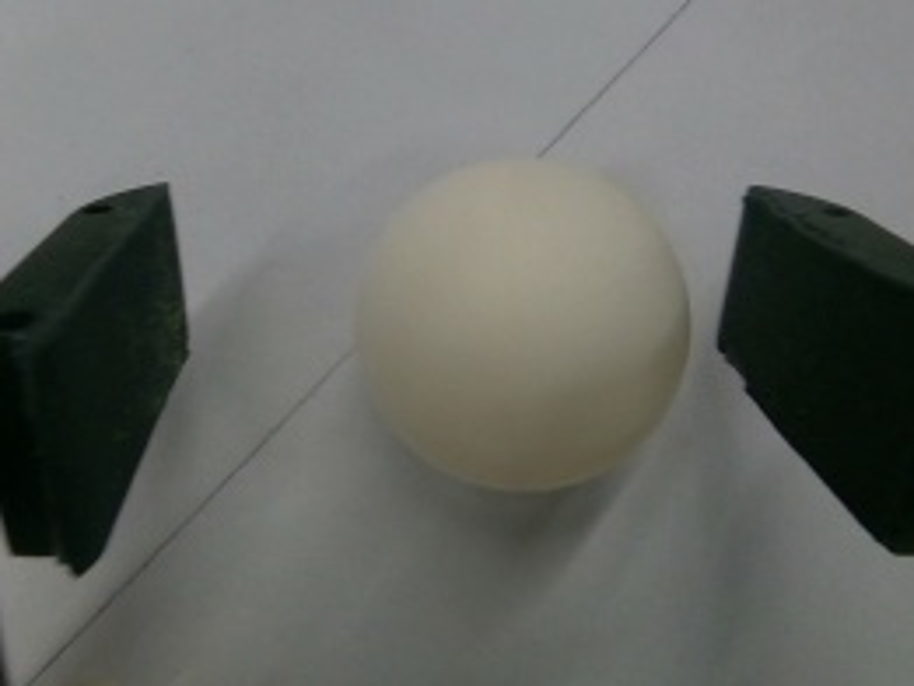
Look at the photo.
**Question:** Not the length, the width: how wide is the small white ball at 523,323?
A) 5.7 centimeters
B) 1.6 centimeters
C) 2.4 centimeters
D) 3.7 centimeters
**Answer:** D) 3.7 centimeters

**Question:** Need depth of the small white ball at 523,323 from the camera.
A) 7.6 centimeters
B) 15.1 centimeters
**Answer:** A) 7.6 centimeters

